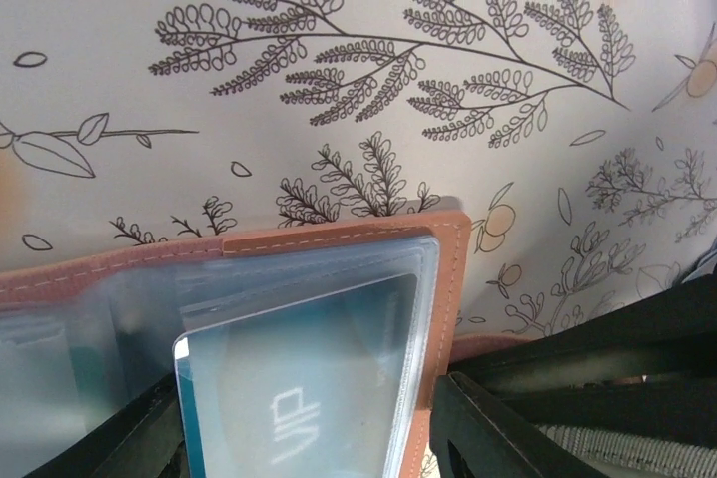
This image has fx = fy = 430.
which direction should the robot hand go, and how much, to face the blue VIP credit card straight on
Aiming the tool tip at the blue VIP credit card without moving forward requires 0.5 cm left and 0.1 cm up.
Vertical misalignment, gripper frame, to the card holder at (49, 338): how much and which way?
Viewed through the wrist-mounted camera, the card holder at (49, 338) is displaced vertically from the gripper's boresight by 2.1 cm up.
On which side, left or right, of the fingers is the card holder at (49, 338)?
The card holder at (49, 338) lies to the gripper's left.
